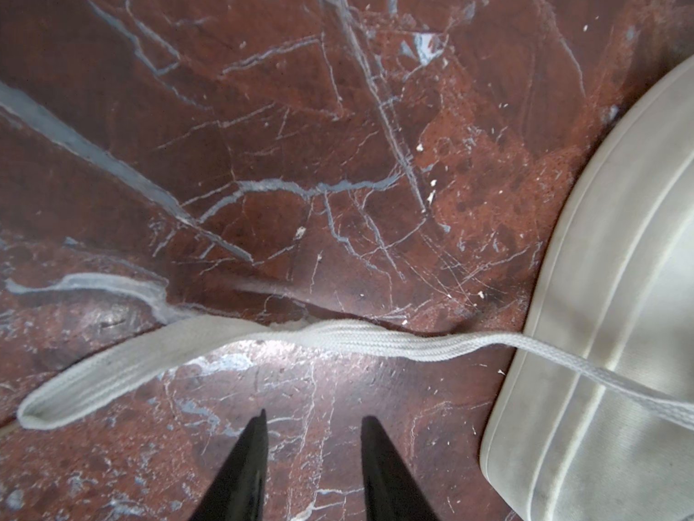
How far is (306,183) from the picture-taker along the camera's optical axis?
0.115 m

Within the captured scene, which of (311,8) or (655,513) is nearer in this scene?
(311,8)

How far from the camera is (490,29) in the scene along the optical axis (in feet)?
0.413

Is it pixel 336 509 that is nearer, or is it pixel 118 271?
pixel 118 271

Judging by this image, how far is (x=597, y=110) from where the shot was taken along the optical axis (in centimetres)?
16.0

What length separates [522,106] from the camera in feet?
0.467

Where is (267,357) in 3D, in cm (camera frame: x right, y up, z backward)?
(-3.5, -3.9, -13.1)

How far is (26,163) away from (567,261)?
0.725ft

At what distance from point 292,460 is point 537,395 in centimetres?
13.2

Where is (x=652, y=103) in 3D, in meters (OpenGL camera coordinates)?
(0.136, 0.066, -0.154)

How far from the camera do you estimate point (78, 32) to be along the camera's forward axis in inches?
3.07

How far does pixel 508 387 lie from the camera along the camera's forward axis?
0.190 meters

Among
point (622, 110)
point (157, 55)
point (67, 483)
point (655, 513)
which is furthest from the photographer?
point (622, 110)

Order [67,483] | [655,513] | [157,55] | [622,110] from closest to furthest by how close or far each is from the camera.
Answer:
[157,55], [67,483], [655,513], [622,110]

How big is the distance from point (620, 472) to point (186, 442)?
0.626ft

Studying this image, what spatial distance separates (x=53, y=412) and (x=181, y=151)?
10.0 centimetres

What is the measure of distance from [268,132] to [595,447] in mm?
192

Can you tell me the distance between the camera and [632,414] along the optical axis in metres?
0.148

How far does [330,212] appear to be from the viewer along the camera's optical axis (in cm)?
12.3

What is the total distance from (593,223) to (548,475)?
118mm

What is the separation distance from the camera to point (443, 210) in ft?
0.469

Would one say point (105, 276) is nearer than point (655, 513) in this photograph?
Yes

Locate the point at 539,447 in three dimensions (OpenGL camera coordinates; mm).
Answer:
(98, -90, -171)
